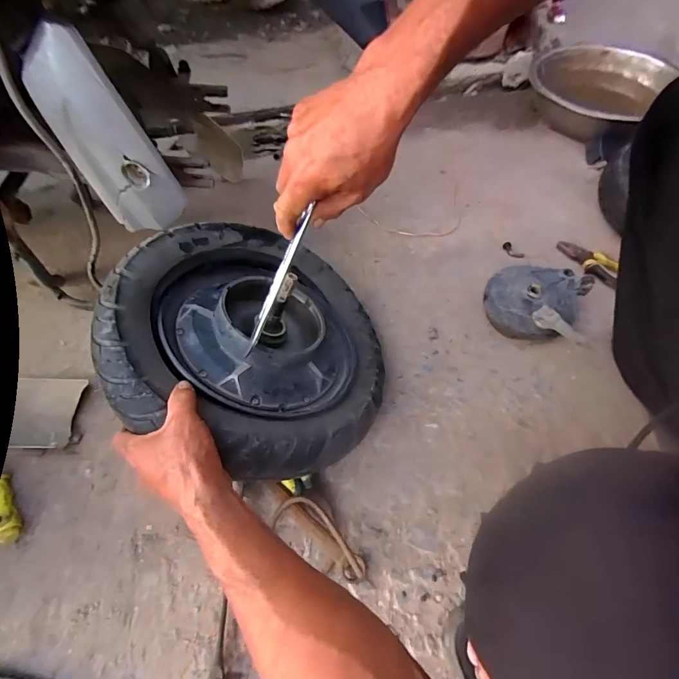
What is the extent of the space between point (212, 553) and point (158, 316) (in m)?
0.27

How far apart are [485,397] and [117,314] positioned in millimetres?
522

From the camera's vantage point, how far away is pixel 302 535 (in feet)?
1.72

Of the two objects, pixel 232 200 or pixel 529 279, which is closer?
pixel 529 279

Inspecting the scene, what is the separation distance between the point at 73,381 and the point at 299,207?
523 mm

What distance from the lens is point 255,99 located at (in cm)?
125.5

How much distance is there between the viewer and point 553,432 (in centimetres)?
57.7

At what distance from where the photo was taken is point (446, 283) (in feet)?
2.47

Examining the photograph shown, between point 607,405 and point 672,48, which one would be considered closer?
point 607,405

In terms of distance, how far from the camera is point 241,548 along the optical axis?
0.30 m

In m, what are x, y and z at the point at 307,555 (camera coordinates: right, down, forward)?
(-0.042, 0.283, 0.515)

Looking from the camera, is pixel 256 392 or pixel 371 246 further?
pixel 371 246

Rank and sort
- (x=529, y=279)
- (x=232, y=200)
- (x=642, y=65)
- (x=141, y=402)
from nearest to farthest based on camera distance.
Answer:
(x=141, y=402) < (x=529, y=279) < (x=232, y=200) < (x=642, y=65)

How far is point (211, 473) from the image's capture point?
349 mm

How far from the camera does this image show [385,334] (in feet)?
2.26

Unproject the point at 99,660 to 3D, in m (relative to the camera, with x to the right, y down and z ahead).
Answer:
(-0.279, 0.373, 0.456)

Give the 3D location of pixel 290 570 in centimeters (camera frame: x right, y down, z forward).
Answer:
(-3.7, 17.7, 30.0)

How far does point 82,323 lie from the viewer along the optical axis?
735 millimetres

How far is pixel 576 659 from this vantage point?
162 mm

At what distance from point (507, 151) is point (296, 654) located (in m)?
1.06

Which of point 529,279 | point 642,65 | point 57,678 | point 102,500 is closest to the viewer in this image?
point 57,678

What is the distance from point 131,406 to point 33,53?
1.270 ft

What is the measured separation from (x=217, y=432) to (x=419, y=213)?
0.63 metres
